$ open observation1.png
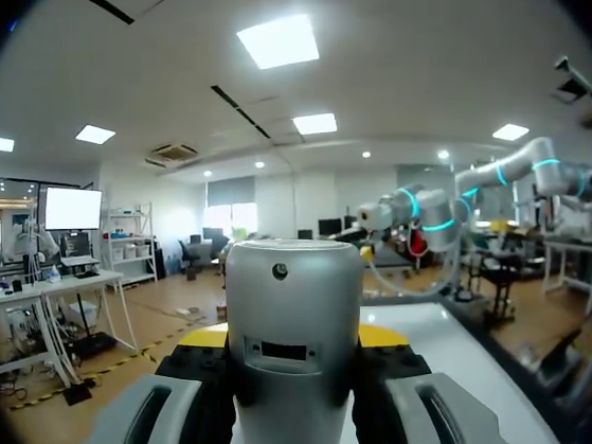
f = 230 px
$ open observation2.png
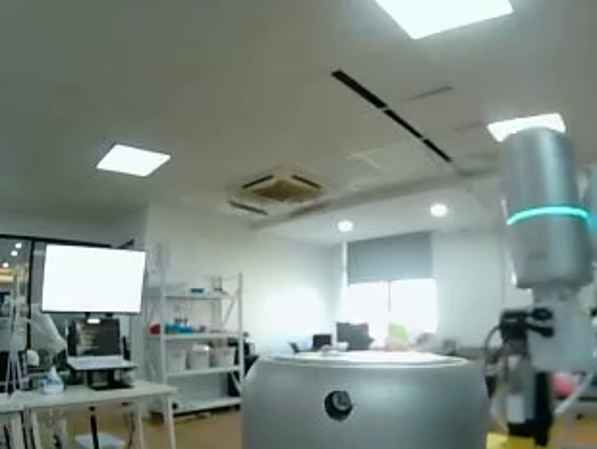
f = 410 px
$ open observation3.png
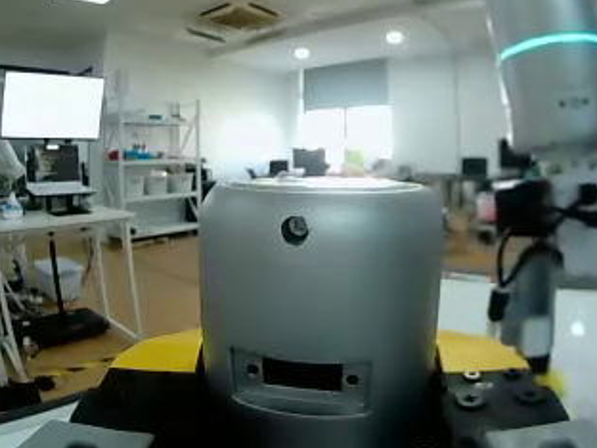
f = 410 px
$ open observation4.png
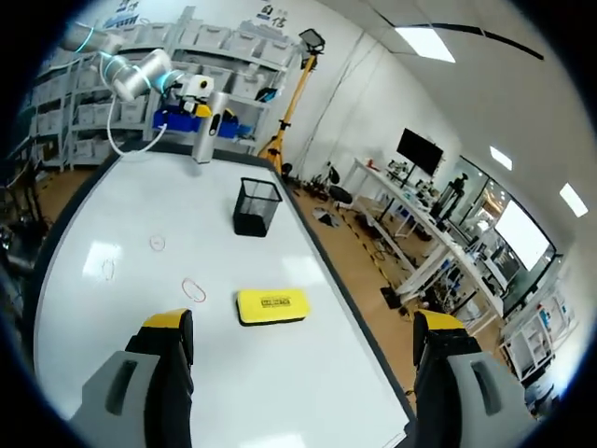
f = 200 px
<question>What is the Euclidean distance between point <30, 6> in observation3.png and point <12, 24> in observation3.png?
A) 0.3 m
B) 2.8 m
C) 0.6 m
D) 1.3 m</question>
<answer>C)</answer>
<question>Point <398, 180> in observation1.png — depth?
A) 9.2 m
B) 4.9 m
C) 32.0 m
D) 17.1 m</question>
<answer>B)</answer>
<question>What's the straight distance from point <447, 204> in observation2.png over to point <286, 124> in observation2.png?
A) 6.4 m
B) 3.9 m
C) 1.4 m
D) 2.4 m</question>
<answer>D)</answer>
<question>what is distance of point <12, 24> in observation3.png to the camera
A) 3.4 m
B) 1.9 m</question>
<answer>A)</answer>
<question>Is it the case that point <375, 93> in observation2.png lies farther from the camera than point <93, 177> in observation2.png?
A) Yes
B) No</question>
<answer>B)</answer>
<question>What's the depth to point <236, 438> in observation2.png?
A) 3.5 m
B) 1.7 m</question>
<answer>A)</answer>
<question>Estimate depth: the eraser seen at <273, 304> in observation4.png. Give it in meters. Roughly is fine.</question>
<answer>0.3 m</answer>
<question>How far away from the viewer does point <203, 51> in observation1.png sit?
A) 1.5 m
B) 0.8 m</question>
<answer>A)</answer>
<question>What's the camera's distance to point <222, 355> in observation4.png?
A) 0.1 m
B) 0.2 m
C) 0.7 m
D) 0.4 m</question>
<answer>B)</answer>
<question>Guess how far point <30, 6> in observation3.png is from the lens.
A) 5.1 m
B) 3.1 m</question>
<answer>B)</answer>
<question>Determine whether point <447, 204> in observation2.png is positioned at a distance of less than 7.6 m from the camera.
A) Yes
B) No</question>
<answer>A)</answer>
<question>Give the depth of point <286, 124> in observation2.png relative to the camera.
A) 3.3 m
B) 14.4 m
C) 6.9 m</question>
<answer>A)</answer>
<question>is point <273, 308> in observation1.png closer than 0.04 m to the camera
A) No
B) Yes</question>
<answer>A)</answer>
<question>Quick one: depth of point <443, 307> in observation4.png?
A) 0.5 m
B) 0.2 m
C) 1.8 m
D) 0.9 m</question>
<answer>C)</answer>
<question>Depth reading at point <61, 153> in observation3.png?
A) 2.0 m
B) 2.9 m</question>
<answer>A)</answer>
